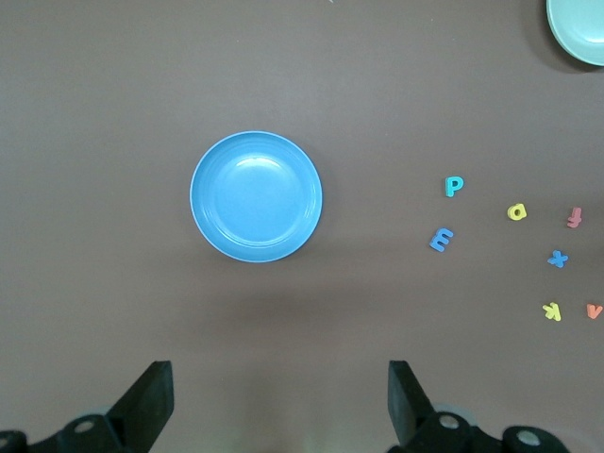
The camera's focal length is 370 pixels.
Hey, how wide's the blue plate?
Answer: 19.7 centimeters
